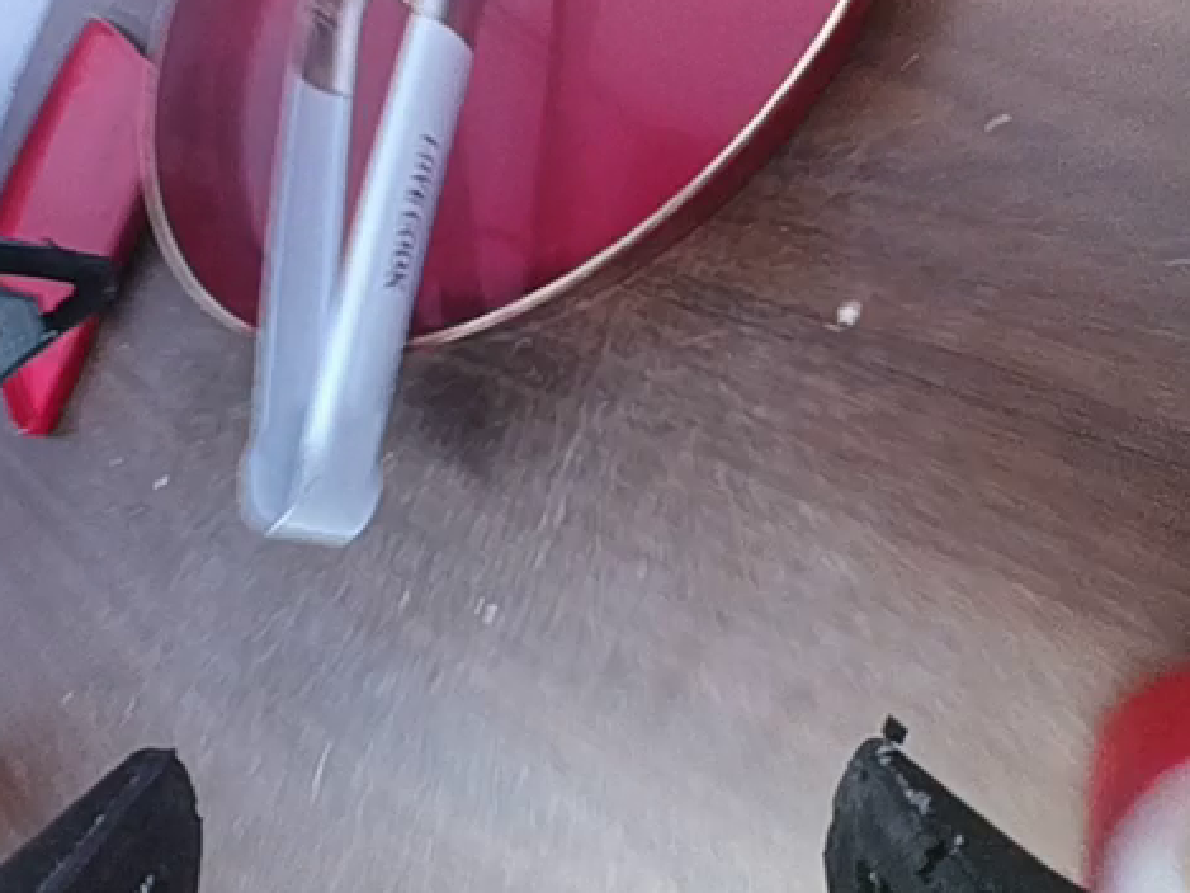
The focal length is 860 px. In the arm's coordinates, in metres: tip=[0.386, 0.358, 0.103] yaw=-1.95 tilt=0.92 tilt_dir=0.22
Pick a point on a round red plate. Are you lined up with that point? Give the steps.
Round red plate: pixel (678, 19)
Spot straight below the gripper: (775, 705)
Gap right in the image ~ -0.004 m
Gap up in the image ~ 0.165 m
Image right, in the arm's axes = (cos(yaw), sin(yaw)) = (cos(-1.95), sin(-1.95)) = (-0.370, -0.929)
Image up, in the arm's axes = (-sin(yaw), cos(yaw)) = (0.929, -0.370)
Move = gap right * image right + gap up * image up = -0.004 * (-0.370, -0.929) + 0.165 * (0.929, -0.370) = (0.155, -0.057) m
Target = tip + move = (0.386, 0.358) + (0.155, -0.057) = (0.541, 0.301) m
Distance to move = sqrt(0.155**2 + (-0.057)**2) = 0.165 m
Lined up (within 0.02 m)? 0.165 >= 0.02, so no
